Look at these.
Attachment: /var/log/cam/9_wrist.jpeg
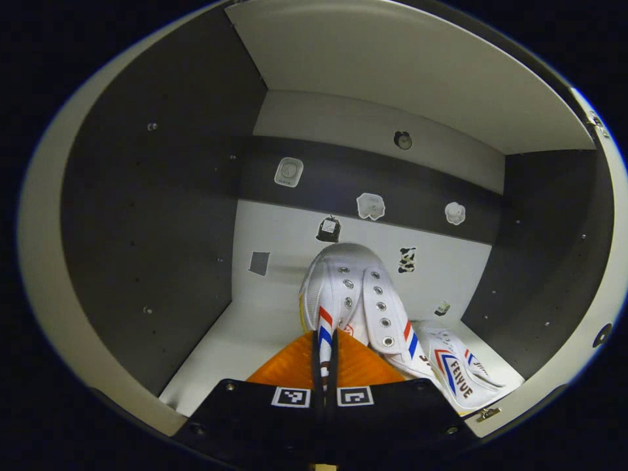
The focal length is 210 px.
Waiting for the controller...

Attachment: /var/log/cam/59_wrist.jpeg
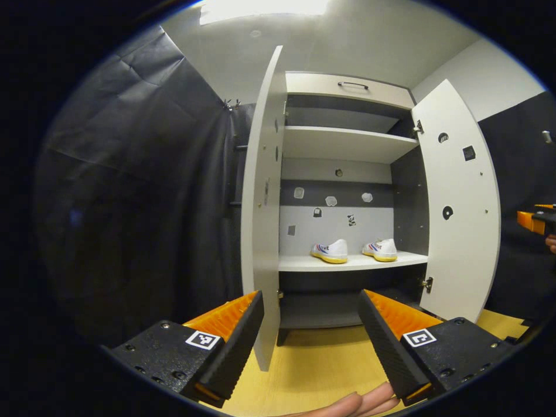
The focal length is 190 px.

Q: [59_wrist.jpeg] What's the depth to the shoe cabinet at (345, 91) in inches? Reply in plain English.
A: 19.2 inches, roughly.
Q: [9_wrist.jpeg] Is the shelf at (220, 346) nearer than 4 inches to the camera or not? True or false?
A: false
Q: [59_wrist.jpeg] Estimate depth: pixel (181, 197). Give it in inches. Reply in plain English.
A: It's 29.1 inches away.
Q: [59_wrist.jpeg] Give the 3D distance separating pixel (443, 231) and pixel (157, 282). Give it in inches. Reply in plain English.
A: It's about 36.1 inches.
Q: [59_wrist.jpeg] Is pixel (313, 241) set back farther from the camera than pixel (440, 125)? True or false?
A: true
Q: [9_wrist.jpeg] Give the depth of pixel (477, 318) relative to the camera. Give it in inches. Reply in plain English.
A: About 11.3 inches from the camera.
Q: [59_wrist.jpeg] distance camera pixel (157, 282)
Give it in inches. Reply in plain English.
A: Maybe 20.6 inches.
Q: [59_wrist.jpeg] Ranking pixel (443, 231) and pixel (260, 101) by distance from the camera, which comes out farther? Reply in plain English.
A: Pixel (443, 231), by depth.
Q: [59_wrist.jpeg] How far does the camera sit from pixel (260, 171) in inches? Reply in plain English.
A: Pixel (260, 171) sits about 10.0 inches away.
